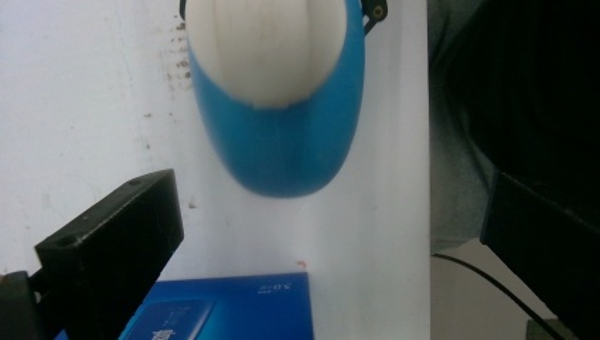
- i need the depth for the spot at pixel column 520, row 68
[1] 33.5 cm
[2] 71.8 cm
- [1]
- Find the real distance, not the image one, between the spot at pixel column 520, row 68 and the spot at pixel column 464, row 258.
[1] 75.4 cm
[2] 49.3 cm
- [1]
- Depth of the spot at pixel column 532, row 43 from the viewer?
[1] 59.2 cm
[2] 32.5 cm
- [2]
